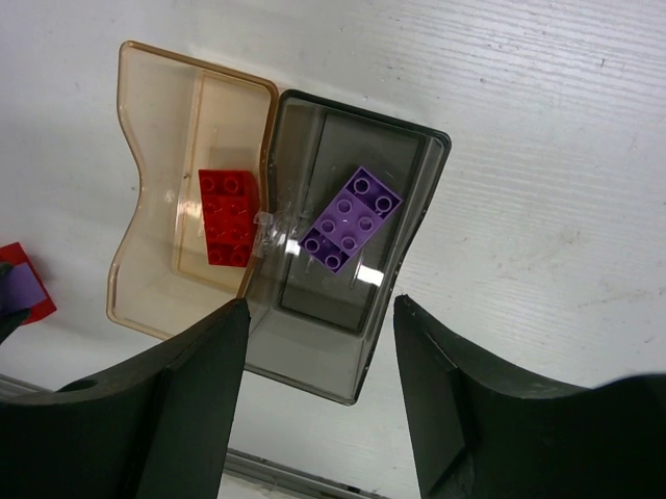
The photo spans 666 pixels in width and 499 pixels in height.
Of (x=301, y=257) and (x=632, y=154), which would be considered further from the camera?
(x=301, y=257)

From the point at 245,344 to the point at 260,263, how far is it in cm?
9.8

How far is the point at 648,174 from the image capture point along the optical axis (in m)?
0.223

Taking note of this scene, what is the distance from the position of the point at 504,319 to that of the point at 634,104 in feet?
0.465

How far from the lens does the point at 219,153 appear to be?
0.264 metres

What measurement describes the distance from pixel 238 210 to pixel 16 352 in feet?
0.921

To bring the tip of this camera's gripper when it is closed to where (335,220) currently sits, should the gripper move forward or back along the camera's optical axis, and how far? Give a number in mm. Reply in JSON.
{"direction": "forward", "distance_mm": 93}

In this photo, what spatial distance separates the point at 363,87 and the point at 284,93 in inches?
2.73

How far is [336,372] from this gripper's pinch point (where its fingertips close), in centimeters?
11.7

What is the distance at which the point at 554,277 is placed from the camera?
0.831ft

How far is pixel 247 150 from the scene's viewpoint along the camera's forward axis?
0.852 feet

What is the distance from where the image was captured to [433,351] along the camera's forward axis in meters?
0.092

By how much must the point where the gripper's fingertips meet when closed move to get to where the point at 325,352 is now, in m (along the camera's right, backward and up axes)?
(-0.002, -0.131, -0.049)

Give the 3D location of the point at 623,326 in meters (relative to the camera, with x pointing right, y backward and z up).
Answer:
(0.182, -0.256, -0.047)

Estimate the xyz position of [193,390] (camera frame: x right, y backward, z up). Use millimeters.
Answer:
(-31, -90, -30)

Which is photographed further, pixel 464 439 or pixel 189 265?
pixel 189 265

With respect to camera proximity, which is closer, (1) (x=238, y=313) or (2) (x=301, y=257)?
(1) (x=238, y=313)

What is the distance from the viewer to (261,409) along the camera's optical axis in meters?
0.336

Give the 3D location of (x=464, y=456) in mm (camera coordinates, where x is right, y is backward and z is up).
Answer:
(22, -69, -34)

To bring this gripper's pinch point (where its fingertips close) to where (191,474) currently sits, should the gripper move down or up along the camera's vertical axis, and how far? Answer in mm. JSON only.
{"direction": "down", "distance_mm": 30}

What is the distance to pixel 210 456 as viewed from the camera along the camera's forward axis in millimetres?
103

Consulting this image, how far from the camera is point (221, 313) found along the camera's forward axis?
12.4 centimetres

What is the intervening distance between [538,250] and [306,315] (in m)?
0.159

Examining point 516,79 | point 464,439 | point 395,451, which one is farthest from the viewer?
point 395,451

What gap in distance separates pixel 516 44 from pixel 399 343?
175 millimetres

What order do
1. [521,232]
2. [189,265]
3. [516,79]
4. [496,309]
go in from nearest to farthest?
[516,79]
[521,232]
[496,309]
[189,265]

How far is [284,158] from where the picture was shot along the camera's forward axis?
217 mm
